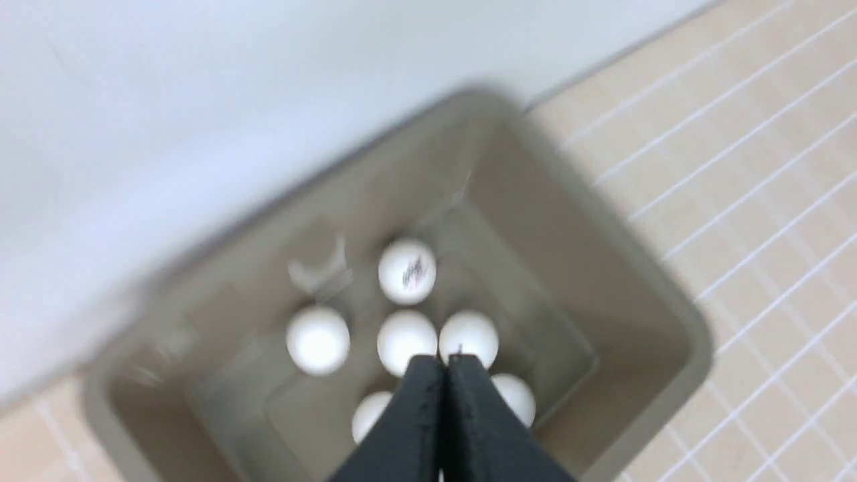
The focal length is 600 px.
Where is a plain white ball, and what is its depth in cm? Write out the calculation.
Position in the image: (406, 335)
Endpoints: (379, 356), (430, 322)
Span in the image = sqrt((430 - 379)**2 + (356 - 322)**2) = 61 px
True span ~ 4.0 cm
Distance = focal length * true span / span in the image = 600 * 4.0 / 61 = 39.3 cm
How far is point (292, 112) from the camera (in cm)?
28.1
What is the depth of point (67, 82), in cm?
19.0
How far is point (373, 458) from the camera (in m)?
0.08
